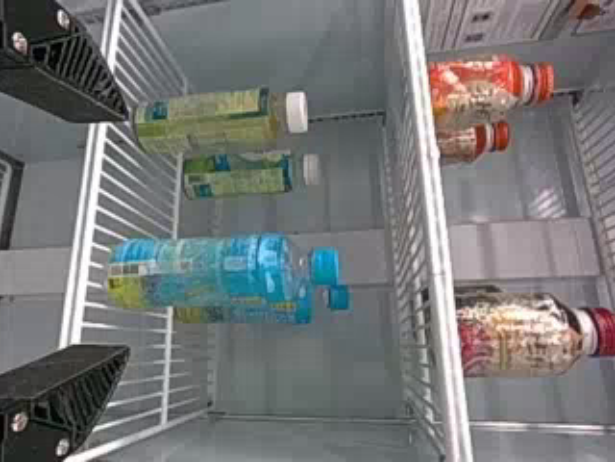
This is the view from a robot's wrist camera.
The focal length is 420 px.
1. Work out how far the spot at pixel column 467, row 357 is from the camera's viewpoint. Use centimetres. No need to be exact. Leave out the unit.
33
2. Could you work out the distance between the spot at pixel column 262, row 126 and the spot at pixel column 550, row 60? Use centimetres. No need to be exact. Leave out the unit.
42
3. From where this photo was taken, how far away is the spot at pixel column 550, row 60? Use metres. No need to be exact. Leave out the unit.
0.58
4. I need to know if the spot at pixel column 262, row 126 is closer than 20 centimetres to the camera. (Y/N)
N
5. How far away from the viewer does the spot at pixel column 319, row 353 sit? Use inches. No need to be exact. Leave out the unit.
25
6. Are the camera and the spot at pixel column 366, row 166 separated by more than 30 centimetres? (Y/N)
Y
